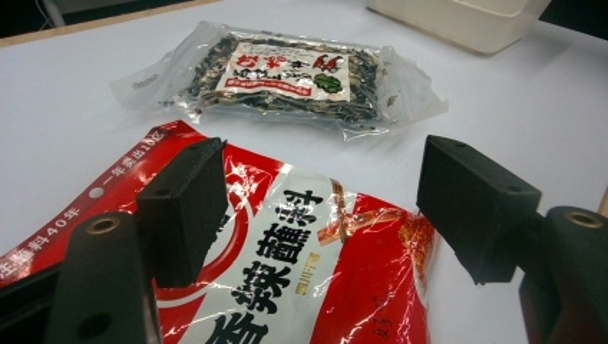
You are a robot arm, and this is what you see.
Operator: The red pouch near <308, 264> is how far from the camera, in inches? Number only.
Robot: 6.6
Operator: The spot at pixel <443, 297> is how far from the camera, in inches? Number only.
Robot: 6.8
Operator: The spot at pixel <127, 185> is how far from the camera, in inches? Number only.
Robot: 7.7
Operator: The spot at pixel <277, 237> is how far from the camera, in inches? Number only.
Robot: 7.2
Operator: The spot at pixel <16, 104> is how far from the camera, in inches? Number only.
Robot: 10.2
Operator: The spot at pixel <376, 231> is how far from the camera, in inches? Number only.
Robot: 7.1
